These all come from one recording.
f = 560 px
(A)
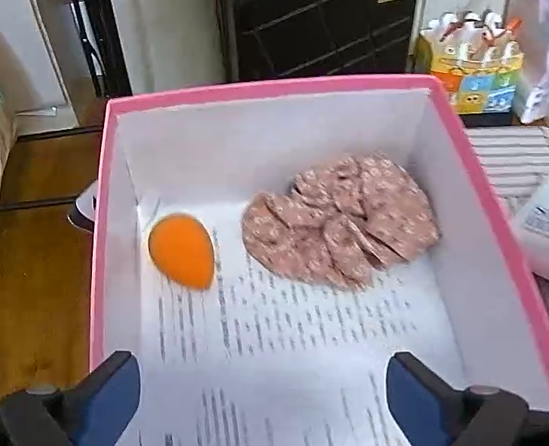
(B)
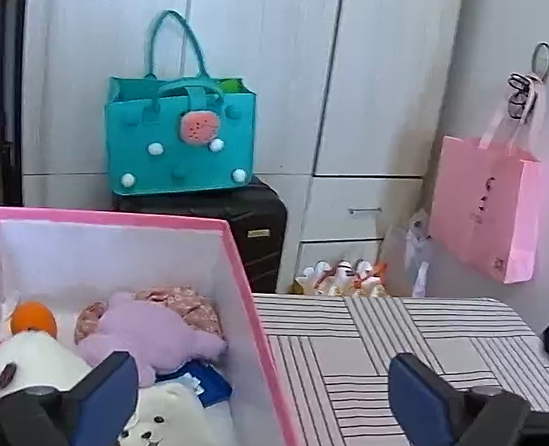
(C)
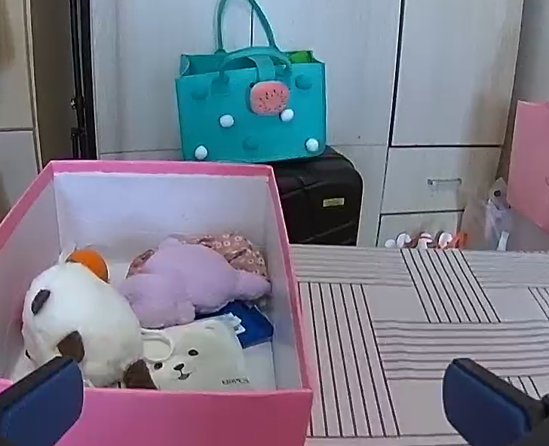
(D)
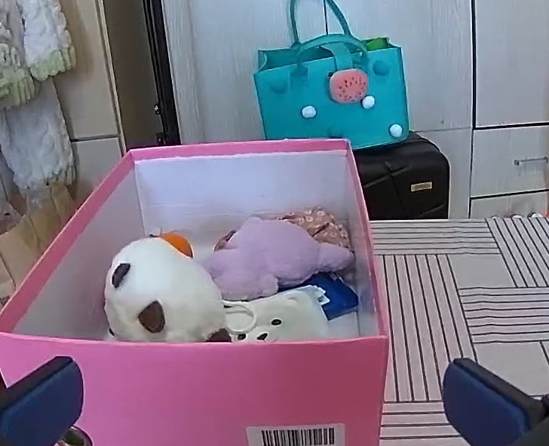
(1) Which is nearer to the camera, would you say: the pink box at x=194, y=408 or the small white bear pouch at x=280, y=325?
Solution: the pink box
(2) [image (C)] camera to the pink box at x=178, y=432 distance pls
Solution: about 248 millimeters
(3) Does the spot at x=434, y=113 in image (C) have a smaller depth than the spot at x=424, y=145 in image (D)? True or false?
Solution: false
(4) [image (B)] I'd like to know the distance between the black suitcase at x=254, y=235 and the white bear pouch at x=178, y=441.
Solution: about 810 millimeters
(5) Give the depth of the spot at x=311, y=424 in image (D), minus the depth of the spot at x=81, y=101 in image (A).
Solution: -1093 millimeters
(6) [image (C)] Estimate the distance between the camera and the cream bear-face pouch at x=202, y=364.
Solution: about 369 millimeters
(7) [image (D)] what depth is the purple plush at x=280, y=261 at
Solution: about 428 millimeters
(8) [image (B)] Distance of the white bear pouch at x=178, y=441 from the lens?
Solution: about 348 millimeters
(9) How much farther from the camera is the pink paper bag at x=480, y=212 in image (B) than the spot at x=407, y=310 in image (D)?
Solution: 727 millimeters
